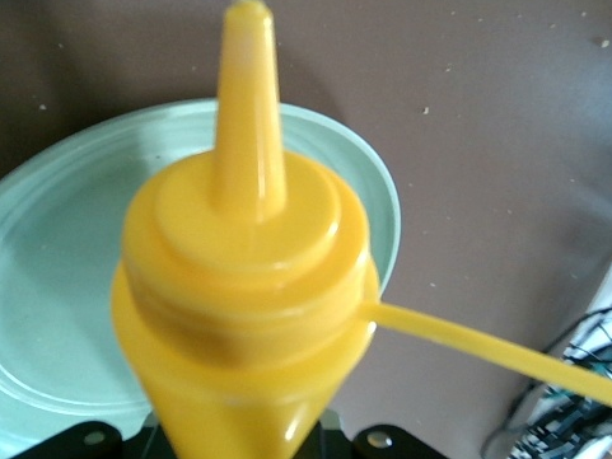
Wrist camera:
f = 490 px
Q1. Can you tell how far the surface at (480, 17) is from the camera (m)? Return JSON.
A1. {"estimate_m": 0.217}

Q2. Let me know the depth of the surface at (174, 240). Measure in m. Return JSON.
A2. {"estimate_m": 0.101}

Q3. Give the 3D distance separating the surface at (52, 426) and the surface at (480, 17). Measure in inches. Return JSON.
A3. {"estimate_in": 10.3}

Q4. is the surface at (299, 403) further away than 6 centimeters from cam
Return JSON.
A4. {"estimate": true}

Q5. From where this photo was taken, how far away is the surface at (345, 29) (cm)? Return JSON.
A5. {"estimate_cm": 18.4}

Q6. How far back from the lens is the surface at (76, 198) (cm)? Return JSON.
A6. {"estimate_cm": 16.2}

